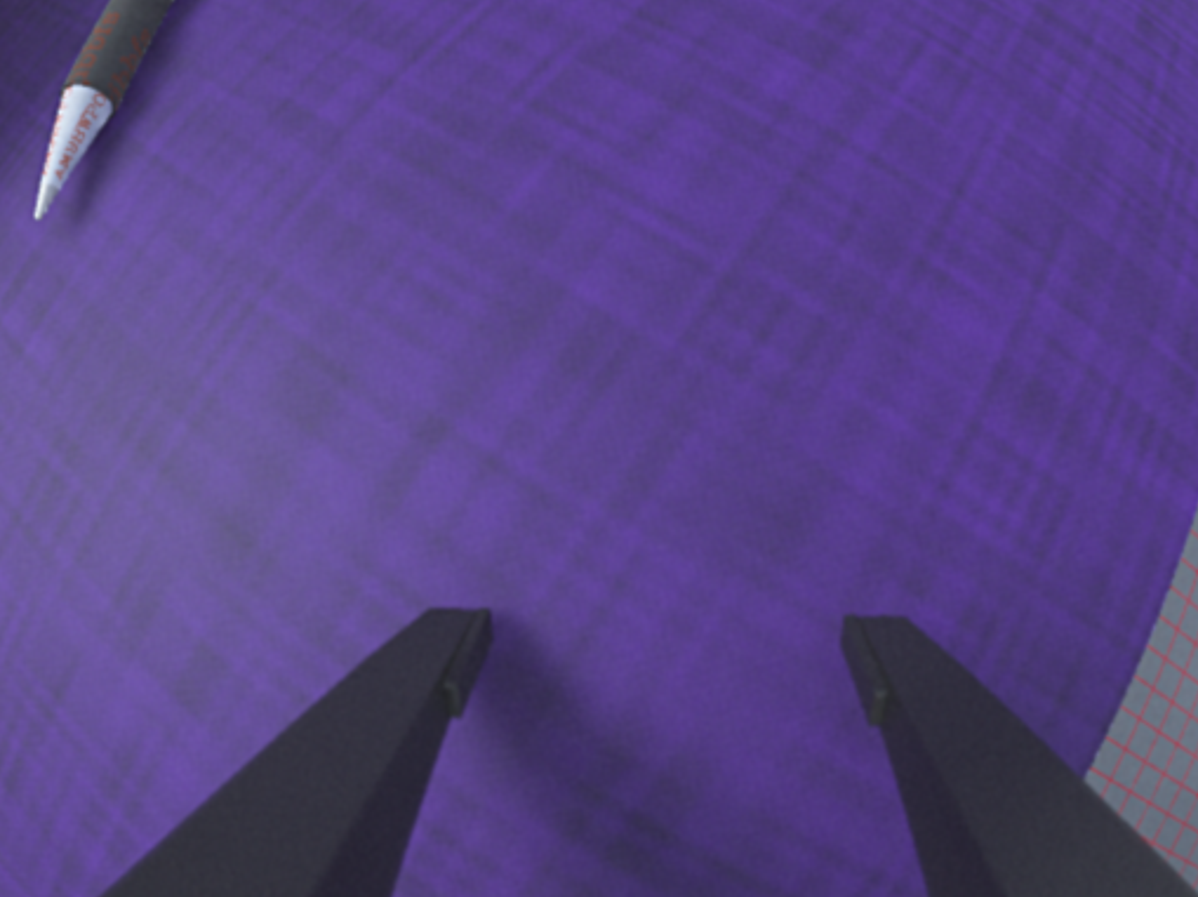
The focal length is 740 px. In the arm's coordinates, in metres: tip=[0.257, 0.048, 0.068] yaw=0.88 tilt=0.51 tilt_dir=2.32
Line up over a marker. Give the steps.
Marker: pixel (130, 27)
Where the gripper would land: (664, 628)
Gap right in the picture ≈ -0.115 m
Gap up in the picture ≈ 0.111 m
Picture right, in the arm's axes = (cos(yaw), sin(yaw)) = (cos(0.88), sin(0.88)) = (0.637, 0.771)
Picture up, in the arm's axes = (-sin(yaw), cos(yaw)) = (-0.771, 0.637)
Move = gap right × picture right + gap up × picture up = -0.115 × (0.637, 0.771) + 0.111 × (-0.771, 0.637) = (-0.159, -0.018) m
New position = tip + move = (0.257, 0.048) + (-0.159, -0.018) = (0.098, 0.030) m
Distance to move = √((-0.159)² + (-0.018)²) = 0.160 m
Lined up before moving (within 0.02 m)? 0.160 ≥ 0.02, so no
